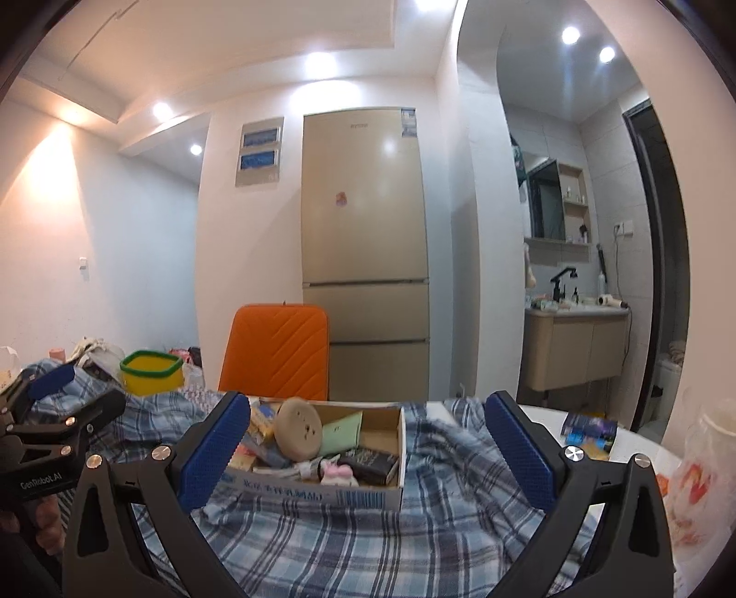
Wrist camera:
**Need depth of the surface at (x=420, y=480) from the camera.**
Approximately 0.29 meters.

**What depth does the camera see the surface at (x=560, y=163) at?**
Depth: 1.46 meters.

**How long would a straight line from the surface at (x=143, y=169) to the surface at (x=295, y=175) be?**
Straight line: 2.18 meters.

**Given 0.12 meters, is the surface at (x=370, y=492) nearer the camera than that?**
No

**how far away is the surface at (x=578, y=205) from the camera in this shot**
1.49 meters from the camera.

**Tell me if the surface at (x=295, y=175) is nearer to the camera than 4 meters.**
Yes

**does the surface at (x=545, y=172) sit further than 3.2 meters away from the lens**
No

